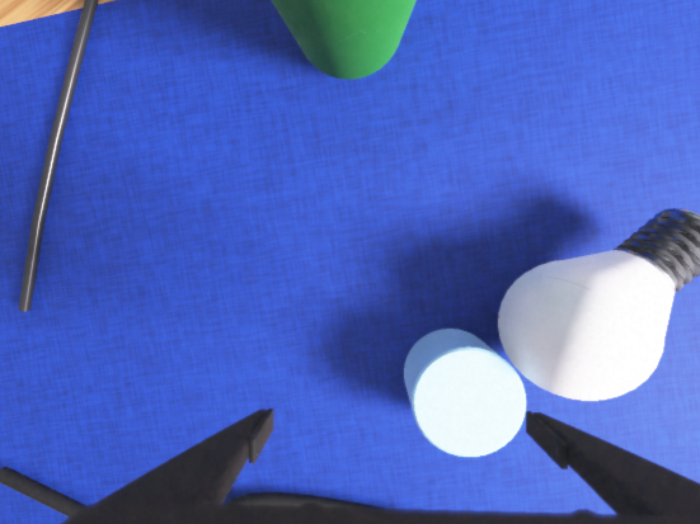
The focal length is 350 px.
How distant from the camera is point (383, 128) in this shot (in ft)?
0.549

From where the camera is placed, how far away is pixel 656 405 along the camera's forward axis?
16.7cm

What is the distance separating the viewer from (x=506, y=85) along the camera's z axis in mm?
163

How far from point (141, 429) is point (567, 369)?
20.0cm

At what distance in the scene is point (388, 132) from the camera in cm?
16.7

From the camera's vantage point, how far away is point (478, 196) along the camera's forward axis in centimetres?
16.6

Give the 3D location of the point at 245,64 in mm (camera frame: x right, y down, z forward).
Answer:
(-51, -97, 170)

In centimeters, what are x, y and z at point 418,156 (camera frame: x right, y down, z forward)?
(3.3, -5.1, 16.7)

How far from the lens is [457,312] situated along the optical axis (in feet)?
0.556

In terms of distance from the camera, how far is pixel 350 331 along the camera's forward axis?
0.173 metres

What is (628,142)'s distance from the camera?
162 mm

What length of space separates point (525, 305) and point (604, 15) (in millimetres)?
142

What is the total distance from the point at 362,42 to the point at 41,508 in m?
0.281

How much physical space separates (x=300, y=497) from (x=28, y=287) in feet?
0.575
